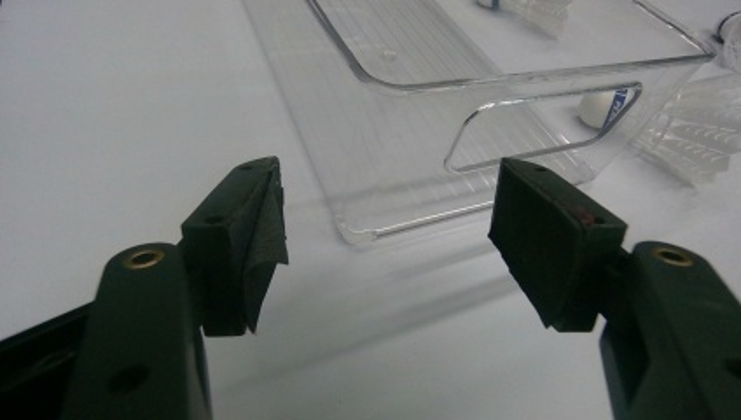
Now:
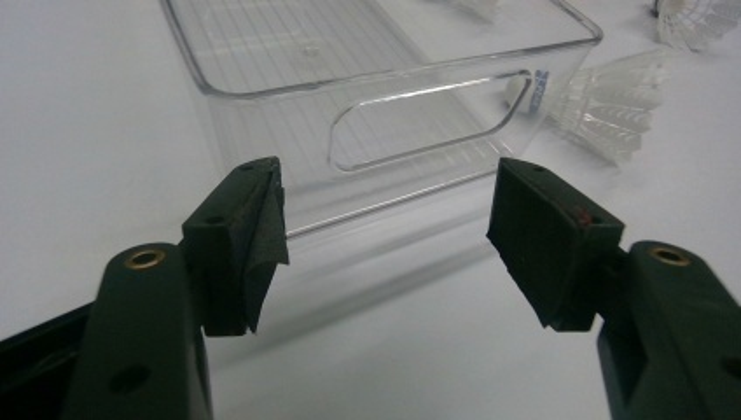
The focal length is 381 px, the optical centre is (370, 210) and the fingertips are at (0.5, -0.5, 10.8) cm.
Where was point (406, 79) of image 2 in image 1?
[534, 83]
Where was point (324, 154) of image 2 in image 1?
[445, 153]
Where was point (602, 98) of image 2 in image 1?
[687, 117]
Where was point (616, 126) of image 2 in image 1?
[701, 146]
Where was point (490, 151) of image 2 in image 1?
[569, 164]
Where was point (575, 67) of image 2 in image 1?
[681, 82]
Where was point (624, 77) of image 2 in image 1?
[714, 97]
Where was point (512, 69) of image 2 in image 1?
[628, 80]
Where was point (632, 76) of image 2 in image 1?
[724, 96]
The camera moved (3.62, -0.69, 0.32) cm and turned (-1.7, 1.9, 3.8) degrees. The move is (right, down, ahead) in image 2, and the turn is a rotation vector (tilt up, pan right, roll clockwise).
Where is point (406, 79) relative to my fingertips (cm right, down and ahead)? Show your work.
Same point in image 1: (534, 83)
Lens distortion: small
With the camera's turn undone = (534, 83) rotated by (1.7, -1.9, -3.8) degrees = (512, 62)
Disparity in x = 512 − 406 = 106 px
Pixels from centre = 512 − 370 = 142 px
Depth = (focal length × move right − pixels from centre × move ahead) / disparity = (381 × 3.62 − 142 × 0.32) / 106 = (1379.22 − 45.44) / 106 = 1333.78 / 106 = 12.6 cm
Right of the camera = (x − centre x) × depth / focal length = (406 − 370) × 12.6 / 381 = 1.2 cm
Down from the camera = (y − centre y) × depth / focal length = (79 − 210) × 12.6 / 381 = -4.3 cm
Offset = (right, down, depth) − fingertips = (1.2, -4.3, 12.6) − (0.5, -0.5, 10.8) = (0.7, -3.8, 1.8) cm
Between the fingers? no
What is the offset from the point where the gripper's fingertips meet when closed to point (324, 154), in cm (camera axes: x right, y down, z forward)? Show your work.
Same point in image 1: (445, 153)
Lens distortion: small
With the camera's turn undone = (445, 153) rotated by (1.7, -1.9, -3.8) degrees = (428, 137)
Disparity in x = 428 − 324 = 104 px
Pixels from centre = 428 − 370 = 58 px
Depth = (focal length × move right − pixels from centre × move ahead) / disparity = (381 × 3.62 − 58 × 0.32) / 104 = (1379.22 − 18.56) / 104 = 1360.66 / 104 = 13.1 cm
Right of the camera = (x − centre x) × depth / focal length = (324 − 370) × 13.1 / 381 = -1.6 cm
Down from the camera = (y − centre y) × depth / focal length = (154 − 210) × 13.1 / 381 = -1.9 cm
Offset = (right, down, depth) − fingertips = (-1.6, -1.9, 13.1) − (0.5, -0.5, 10.8) = (-2.1, -1.4, 2.3) cm
Between the fingers? no
